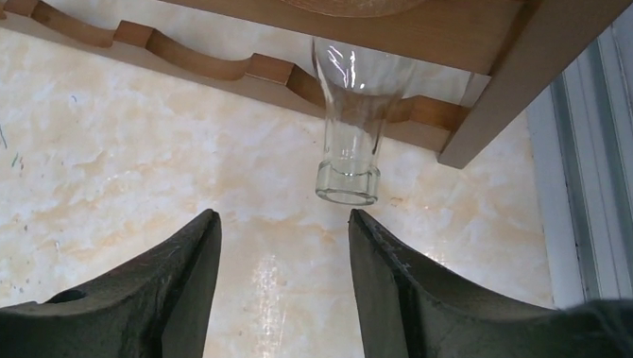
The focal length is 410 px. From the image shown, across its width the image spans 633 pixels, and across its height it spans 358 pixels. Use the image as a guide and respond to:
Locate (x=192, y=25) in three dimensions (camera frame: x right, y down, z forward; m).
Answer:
(-0.092, -0.113, 0.291)

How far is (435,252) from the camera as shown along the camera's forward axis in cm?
24.1

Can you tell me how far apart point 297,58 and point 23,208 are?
0.227m

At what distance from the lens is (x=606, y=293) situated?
236mm

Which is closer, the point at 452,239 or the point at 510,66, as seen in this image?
the point at 510,66

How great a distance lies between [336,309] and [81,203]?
0.627 feet

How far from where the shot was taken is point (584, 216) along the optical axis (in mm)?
244

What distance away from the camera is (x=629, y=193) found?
255 millimetres

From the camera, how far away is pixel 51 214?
283 millimetres

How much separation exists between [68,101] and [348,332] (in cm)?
25.9

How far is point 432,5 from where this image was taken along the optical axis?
113 mm

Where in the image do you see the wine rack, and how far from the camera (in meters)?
(547, 38), 0.100 meters

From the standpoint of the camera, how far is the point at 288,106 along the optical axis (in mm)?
260

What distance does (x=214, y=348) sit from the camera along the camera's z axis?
0.250 metres

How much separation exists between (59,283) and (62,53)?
0.175 metres

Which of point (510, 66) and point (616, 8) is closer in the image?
point (616, 8)

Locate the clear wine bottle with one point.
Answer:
(350,112)

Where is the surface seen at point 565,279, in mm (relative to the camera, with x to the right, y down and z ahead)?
(137, 55, 233)

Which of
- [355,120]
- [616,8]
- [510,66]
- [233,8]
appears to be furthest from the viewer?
[355,120]
